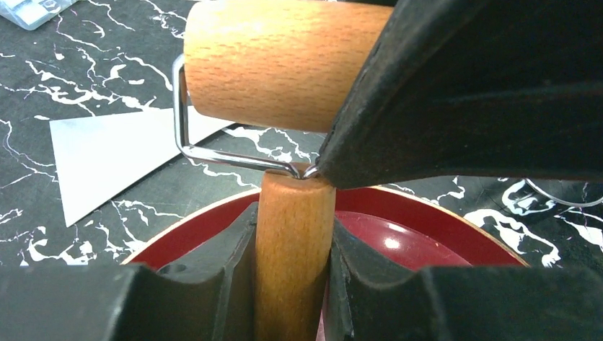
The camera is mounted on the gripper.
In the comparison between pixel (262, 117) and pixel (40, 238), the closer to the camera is pixel (262, 117).
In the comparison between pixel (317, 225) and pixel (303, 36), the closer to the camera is pixel (303, 36).
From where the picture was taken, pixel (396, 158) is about 7 cm away.
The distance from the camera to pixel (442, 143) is 6 cm.
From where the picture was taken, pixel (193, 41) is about 6 cm away.
